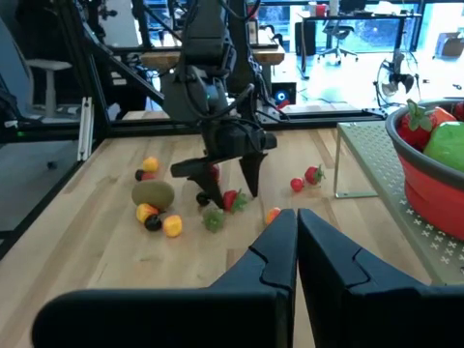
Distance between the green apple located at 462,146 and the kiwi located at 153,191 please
Just about 17.2 inches.
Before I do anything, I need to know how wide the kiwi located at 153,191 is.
My estimate is 1.5 inches.
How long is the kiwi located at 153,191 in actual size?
Looks like 2.7 inches.
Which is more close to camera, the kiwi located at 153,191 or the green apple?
The green apple, I think.
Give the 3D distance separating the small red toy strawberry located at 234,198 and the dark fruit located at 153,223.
It comes to 5.1 inches.
